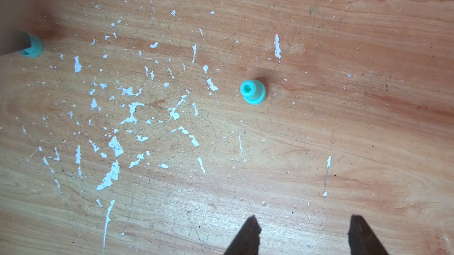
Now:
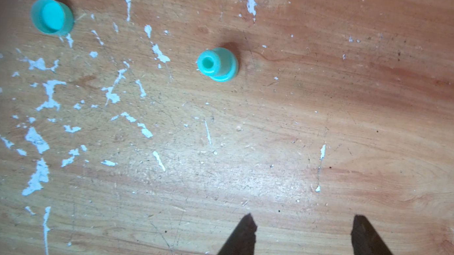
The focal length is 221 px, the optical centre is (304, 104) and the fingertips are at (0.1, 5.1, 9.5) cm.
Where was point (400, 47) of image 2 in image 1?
[387, 81]
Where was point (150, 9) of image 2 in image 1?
[208, 55]
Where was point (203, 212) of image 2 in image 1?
[230, 211]
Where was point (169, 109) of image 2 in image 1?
[213, 125]
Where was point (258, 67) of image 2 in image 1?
[280, 94]
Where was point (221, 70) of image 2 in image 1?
[255, 94]
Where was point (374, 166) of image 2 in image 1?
[371, 175]
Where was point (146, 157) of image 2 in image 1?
[192, 162]
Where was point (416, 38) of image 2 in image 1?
[399, 74]
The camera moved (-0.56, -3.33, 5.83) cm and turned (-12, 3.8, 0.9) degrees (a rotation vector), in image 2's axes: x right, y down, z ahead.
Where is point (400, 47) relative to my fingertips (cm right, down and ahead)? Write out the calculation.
In image 1: (387, 81)
Lens distortion: small
With the camera's turn undone = (387, 81) rotated by (12, -3.8, -0.9) degrees = (373, 32)
Disparity in x = 373 - 400 = -27 px
Pixels from centre = 373 - 304 = 69 px
Depth = (focal length * move right - pixels from centre * move ahead) / disparity = (221 * (-0.56) - 69 * 5.83) / (-27) = (-123.76 - 402.27) / (-27) = -526.03 / (-27) = 19.5 cm
Right of the camera ~ 8.5 cm
Down from the camera ~ -4.6 cm
From the fingertips = (right, down, depth) - fingertips = (8.5, -4.6, 19.5) - (0.1, 5.1, 9.5) = (8.4, -9.7, 10.0) cm
Between the fingers? no
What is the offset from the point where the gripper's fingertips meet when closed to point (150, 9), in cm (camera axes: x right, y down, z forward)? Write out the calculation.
In image 1: (208, 55)
Lens distortion: small
With the camera's turn undone = (208, 55) rotated by (12, -3.8, -0.9) degrees = (181, 2)
Disparity in x = 181 - 150 = 31 px
Pixels from centre = 181 - 304 = -123 px
Depth = (focal length * move right - pixels from centre * move ahead) / disparity = (221 * (-0.56) - (-123) * 5.83) / 31 = (-123.76 - (-717.09)) / 31 = 593.33 / 31 = 19.1 cm
Right of the camera ~ -13.4 cm
Down from the camera ~ -7.6 cm
From the fingertips = (right, down, depth) - fingertips = (-13.4, -7.6, 19.1) - (0.1, 5.1, 9.5) = (-13.5, -12.7, 9.6) cm
Between the fingers? no
